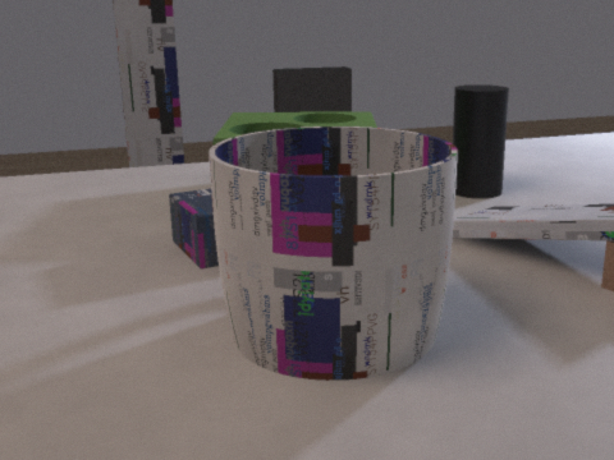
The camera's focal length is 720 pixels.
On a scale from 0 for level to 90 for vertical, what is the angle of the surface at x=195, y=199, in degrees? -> ~0°
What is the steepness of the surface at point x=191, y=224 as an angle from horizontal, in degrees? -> ~90°
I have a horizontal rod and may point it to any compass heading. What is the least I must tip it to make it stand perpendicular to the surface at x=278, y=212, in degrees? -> ~1°
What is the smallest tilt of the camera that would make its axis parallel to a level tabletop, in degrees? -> ~18°
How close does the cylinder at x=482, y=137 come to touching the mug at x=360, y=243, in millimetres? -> ~148 mm
